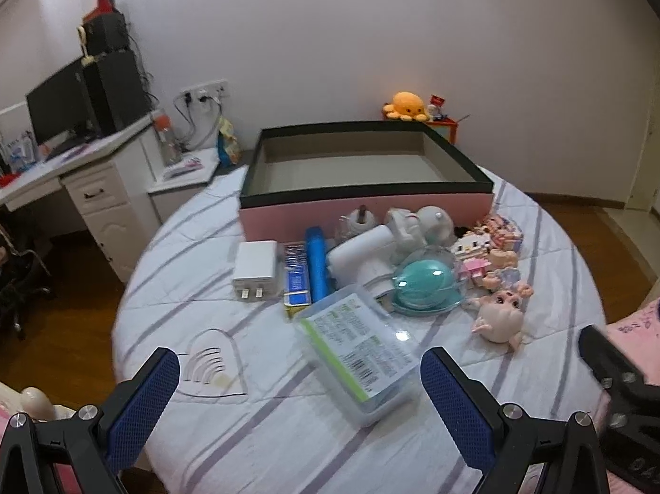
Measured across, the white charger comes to 3.8 centimeters.
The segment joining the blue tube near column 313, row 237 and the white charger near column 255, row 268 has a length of 6.4 centimeters.
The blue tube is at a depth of 27.8 centimeters.
